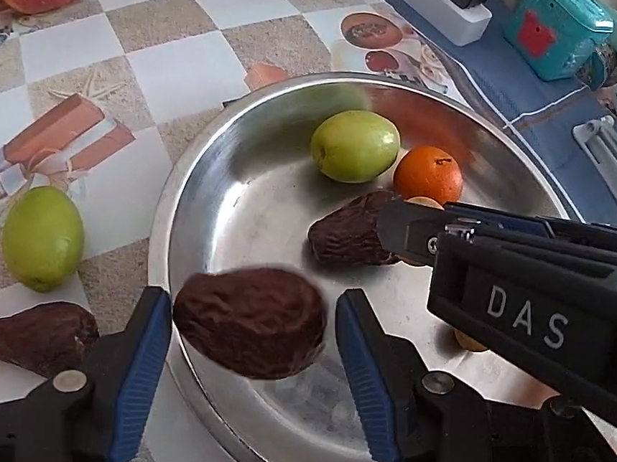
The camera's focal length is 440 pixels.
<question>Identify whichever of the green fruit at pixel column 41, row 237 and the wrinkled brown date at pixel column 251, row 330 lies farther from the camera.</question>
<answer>the green fruit</answer>
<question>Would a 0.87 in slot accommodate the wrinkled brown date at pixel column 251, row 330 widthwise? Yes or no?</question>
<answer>no</answer>
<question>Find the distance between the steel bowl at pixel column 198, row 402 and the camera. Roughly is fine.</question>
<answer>about 6 in</answer>
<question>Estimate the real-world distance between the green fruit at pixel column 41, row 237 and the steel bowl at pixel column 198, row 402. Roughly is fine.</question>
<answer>about 4 in</answer>
